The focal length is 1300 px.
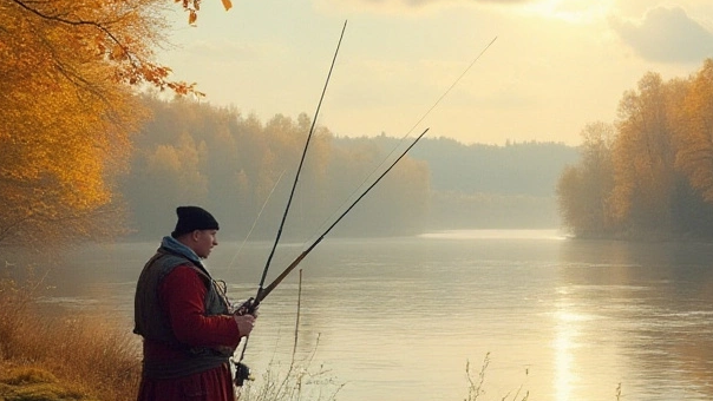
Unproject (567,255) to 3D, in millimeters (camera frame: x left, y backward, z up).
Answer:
(-12958, -79771, -3383)

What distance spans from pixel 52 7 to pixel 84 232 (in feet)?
40.4

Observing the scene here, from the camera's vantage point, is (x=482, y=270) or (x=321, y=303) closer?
(x=321, y=303)

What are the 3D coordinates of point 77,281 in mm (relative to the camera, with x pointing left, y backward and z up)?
(10219, -47616, -2967)

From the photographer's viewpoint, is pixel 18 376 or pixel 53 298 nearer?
pixel 18 376

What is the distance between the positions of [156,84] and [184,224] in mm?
7086

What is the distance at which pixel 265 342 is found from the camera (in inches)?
969

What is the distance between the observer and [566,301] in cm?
3798

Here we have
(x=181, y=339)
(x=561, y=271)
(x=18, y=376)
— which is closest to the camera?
(x=181, y=339)

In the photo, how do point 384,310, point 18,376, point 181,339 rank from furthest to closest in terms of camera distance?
point 384,310 → point 18,376 → point 181,339

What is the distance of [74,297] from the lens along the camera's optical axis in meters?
37.2

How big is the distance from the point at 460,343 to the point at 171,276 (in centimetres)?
1981

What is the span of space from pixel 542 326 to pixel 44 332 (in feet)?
50.4

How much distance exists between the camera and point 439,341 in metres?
26.4

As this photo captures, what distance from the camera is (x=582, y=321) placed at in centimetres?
3117

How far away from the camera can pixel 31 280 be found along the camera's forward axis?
42439 mm

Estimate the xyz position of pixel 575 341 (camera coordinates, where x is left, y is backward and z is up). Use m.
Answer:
(-4.51, -26.64, -2.90)

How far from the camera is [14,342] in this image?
51.4ft

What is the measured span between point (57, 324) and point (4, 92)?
3.91m

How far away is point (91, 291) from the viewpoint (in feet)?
132

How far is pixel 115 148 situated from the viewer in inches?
1264

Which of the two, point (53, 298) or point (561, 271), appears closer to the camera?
point (53, 298)

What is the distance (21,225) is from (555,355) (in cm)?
1304
